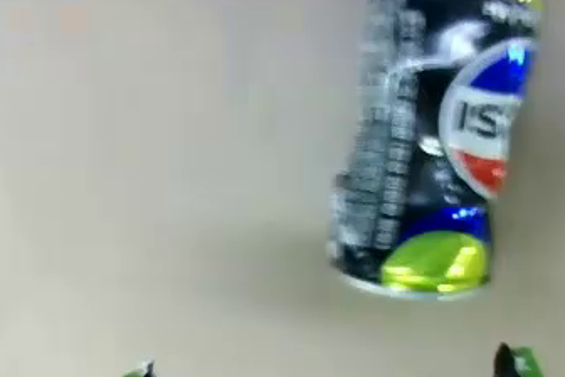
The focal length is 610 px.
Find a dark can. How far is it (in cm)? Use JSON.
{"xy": [438, 179], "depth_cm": 16.6}
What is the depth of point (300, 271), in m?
0.231
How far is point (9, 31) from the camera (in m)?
0.235
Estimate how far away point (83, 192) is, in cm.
24.6
